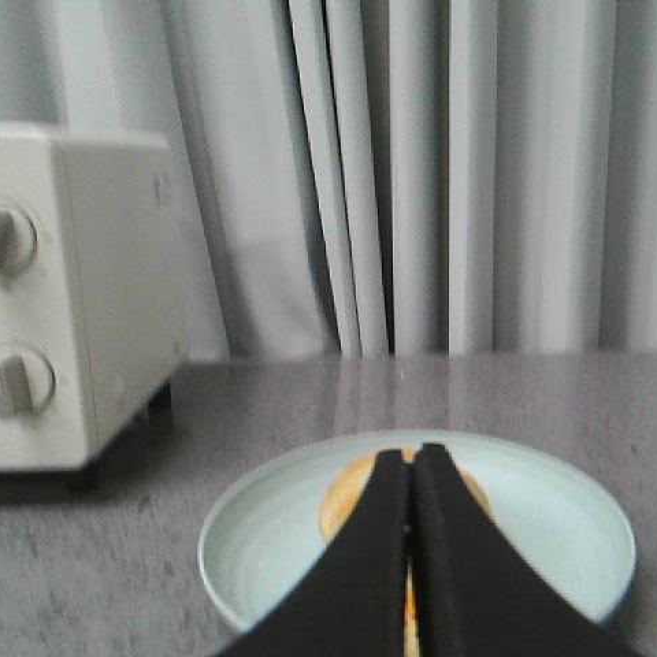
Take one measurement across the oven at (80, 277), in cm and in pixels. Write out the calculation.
Actual size ≈ 18.3 cm
Edges: (80, 136), (80, 468)
Size in the image = 468 − 136 = 332 px
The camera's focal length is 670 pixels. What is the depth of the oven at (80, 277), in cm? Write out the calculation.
Distance = focal length × actual size ÷ size in the image = 670 × 18.3 ÷ 332 = 36.9 cm
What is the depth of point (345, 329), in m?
0.687
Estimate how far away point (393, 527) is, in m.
0.086
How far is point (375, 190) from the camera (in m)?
0.684
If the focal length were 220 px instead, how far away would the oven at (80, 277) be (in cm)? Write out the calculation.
Distance = focal length × actual size ÷ size in the image = 220 × 18.3 ÷ 332 = 12.1 cm
